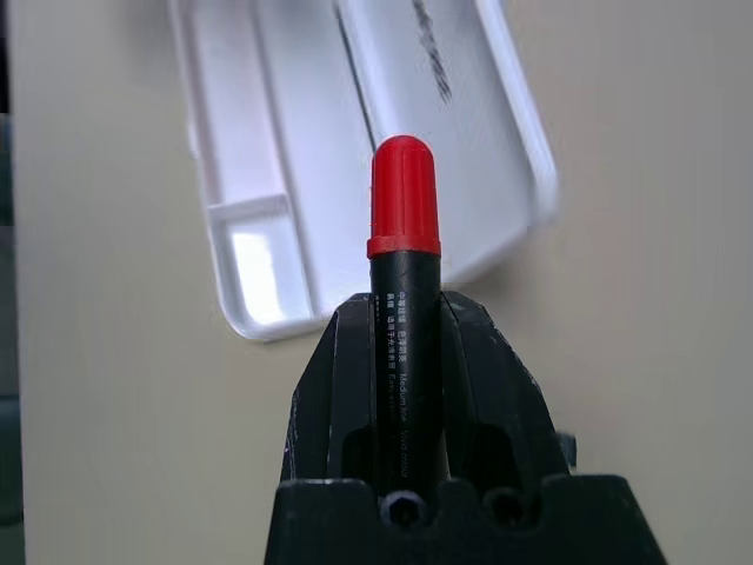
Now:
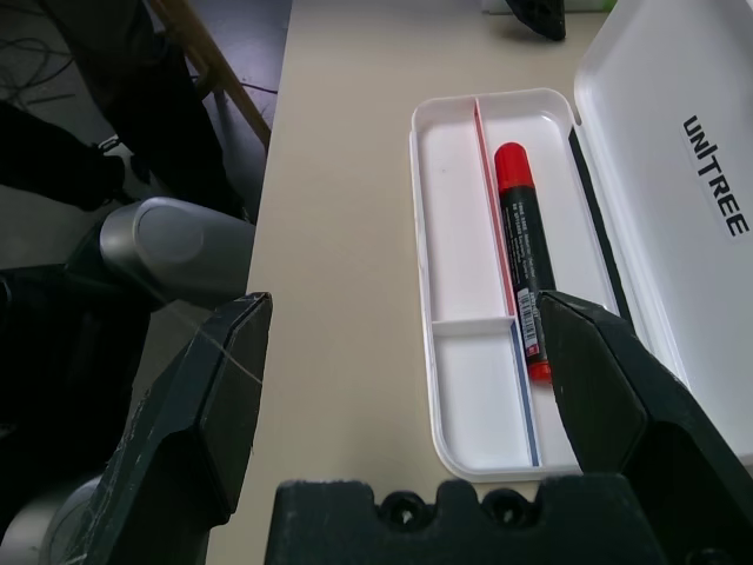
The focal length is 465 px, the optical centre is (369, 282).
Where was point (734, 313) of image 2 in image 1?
[445, 167]
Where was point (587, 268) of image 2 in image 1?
[354, 142]
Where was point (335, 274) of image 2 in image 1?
[114, 171]
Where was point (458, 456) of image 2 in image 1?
[246, 319]
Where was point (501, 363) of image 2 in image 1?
[282, 236]
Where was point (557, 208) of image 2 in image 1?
[326, 86]
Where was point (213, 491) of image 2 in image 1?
on the gripper
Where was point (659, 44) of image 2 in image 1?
out of view
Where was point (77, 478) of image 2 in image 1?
out of view
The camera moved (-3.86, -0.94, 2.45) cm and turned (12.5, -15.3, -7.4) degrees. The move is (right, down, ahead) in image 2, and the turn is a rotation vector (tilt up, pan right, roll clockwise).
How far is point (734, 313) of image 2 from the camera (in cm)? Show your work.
Same point in image 1: (445, 167)
Lens distortion: small
Corrected for the turn = (445, 167) rotated by (-12.5, 15.3, 7.4) degrees = (586, 285)
Disparity in x = 586 - 734 = -148 px
Pixels from centre = 586 - 369 = 217 px
Depth = (focal length * move right - pixels from centre * move ahead) / disparity = (465 * (-3.86) - 217 * 2.45) / (-148) = (-1794.9 - 531.65) / (-148) = -2326.55 / (-148) = 15.7 cm
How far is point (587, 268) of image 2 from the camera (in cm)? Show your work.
Same point in image 1: (354, 142)
Lens distortion: small
Corrected for the turn = (354, 142) rotated by (-12.5, 15.3, 7.4) degrees = (490, 252)
Disparity in x = 490 - 587 = -97 px
Pixels from centre = 490 - 369 = 121 px
Depth = (focal length * move right - pixels from centre * move ahead) / disparity = (465 * (-3.86) - 121 * 2.45) / (-97) = (-1794.9 - 296.45) / (-97) = -2091.35 / (-97) = 21.6 cm
